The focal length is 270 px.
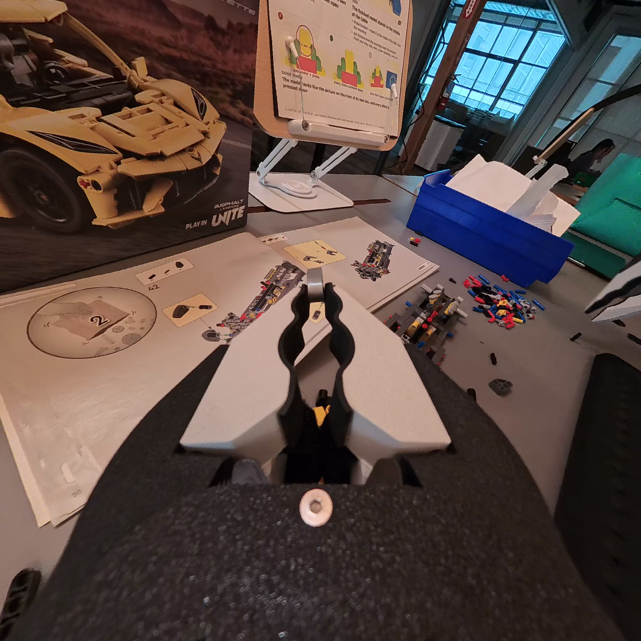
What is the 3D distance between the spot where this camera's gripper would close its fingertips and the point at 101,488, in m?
0.12

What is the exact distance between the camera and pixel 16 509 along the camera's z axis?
0.14 meters

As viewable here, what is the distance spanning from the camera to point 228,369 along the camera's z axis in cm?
8.6

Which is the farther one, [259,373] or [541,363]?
[541,363]

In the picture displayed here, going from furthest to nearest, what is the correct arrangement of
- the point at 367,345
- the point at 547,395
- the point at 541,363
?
1. the point at 541,363
2. the point at 547,395
3. the point at 367,345

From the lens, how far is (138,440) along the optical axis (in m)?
0.07

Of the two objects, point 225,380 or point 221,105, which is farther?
point 221,105

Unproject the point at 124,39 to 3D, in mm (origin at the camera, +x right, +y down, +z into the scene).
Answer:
(-144, -207, 198)

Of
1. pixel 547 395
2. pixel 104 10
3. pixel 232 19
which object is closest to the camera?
pixel 104 10

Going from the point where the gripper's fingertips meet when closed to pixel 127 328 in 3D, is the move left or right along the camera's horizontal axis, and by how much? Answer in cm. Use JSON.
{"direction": "left", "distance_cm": 16.3}

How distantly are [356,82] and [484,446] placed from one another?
21.58 inches

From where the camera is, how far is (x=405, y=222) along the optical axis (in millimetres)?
610

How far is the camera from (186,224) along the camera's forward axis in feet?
1.05

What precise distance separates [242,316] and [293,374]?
0.19m

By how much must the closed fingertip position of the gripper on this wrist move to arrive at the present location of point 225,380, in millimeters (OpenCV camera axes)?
(-29, 32, -71)

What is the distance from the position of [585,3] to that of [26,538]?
8.17 meters

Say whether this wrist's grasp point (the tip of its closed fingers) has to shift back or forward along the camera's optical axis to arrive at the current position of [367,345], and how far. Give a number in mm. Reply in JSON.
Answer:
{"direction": "back", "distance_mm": 56}

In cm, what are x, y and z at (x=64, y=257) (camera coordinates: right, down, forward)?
(-22.9, -5.6, 24.2)

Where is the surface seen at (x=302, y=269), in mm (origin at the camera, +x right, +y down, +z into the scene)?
(-23, -67, 354)

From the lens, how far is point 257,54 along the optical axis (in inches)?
12.80

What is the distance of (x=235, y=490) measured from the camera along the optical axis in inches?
2.05

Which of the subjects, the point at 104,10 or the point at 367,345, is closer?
the point at 367,345

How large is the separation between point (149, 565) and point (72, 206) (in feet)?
0.95

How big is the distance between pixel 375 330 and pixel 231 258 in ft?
0.86

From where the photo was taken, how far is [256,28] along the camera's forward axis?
0.27 metres

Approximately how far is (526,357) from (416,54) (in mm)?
6410

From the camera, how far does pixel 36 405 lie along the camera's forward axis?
17.1 centimetres
